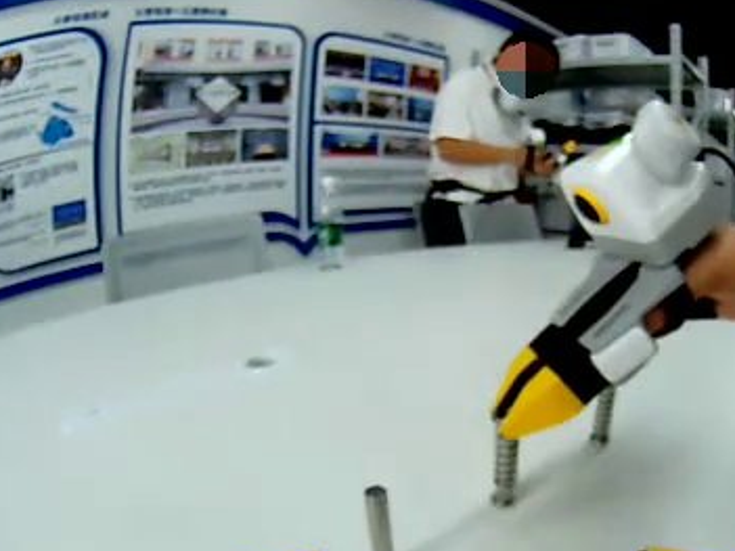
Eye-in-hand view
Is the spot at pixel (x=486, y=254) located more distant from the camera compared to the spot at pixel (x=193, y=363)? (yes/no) Yes.
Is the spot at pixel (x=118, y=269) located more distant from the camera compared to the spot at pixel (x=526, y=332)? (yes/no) Yes.
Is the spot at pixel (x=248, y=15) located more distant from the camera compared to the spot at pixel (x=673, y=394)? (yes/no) Yes.
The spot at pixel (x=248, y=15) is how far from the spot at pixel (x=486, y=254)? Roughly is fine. 182 cm.
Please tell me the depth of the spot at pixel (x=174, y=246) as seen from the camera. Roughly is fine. 102 cm.
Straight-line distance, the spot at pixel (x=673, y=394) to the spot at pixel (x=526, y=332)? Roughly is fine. 24 cm.
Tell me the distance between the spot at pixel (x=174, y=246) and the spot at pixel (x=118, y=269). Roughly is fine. 15 cm.
